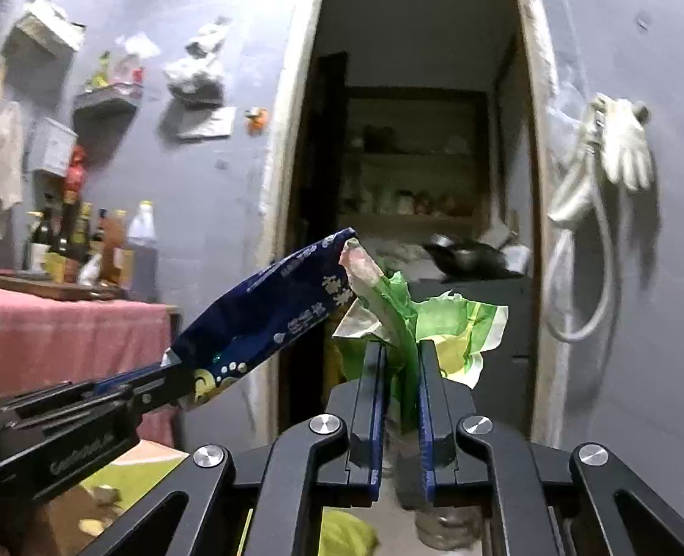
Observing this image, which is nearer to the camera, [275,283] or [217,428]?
[275,283]

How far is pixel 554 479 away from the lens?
0.060 meters

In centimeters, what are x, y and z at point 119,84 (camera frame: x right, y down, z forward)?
(-69.7, -55.5, 88.2)

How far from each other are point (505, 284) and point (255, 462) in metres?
1.224

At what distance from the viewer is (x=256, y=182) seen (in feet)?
2.984

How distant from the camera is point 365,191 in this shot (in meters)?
2.148

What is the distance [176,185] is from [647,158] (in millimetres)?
1111

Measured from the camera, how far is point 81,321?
55.4 cm

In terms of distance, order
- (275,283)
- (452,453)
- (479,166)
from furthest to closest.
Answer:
1. (479,166)
2. (275,283)
3. (452,453)

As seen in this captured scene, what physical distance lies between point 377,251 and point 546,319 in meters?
1.472

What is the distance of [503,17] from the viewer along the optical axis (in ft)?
4.317

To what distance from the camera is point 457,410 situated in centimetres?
8.5

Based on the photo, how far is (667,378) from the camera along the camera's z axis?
1.513 feet

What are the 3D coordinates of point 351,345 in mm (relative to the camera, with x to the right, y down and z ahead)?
(3, 22, 122)

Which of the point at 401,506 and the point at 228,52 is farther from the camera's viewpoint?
the point at 401,506

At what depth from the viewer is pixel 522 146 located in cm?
148.6

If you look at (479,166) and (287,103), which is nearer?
(287,103)

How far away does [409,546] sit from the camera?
0.940 meters

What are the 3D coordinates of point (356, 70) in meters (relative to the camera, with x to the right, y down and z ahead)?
(0.054, -1.207, 1.962)

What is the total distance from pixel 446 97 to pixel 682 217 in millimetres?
1928

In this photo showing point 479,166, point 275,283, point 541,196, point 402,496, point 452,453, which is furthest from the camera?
point 479,166

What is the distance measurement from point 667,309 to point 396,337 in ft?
2.196

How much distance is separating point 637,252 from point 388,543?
107.1 cm
